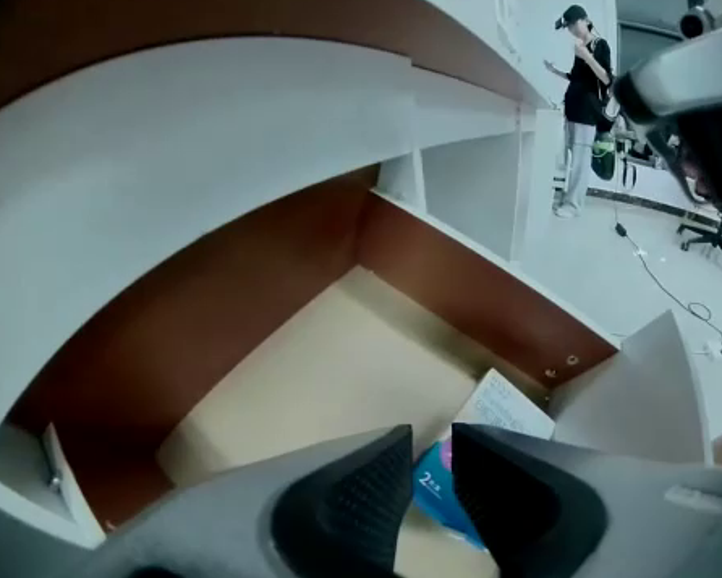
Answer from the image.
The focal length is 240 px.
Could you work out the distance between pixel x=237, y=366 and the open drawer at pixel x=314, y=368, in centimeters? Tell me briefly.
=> About 7.0cm.
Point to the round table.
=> I don't see a round table.
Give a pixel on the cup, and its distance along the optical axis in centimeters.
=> This photo doesn't show any cup.
